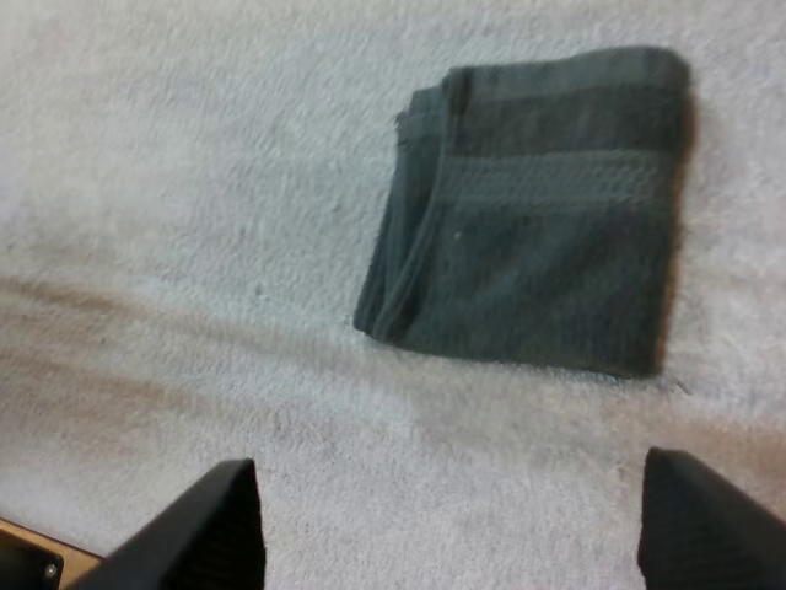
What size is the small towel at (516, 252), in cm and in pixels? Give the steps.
True span ≈ 17.0 cm
Edge pixels: (503, 360), (541, 63)
Span in the image = √((541 - 503)² + (360 - 63)²) = 299 px
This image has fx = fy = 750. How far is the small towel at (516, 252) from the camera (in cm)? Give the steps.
Distance = focal length · true span / span in the image = 750 · 17.0 / 299 = 42.6 cm
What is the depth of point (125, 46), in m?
0.594
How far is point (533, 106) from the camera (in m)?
0.417
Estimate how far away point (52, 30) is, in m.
0.637
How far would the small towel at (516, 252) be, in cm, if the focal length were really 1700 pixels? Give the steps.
Distance = focal length · true span / span in the image = 1700 · 17.0 / 299 = 96.7 cm
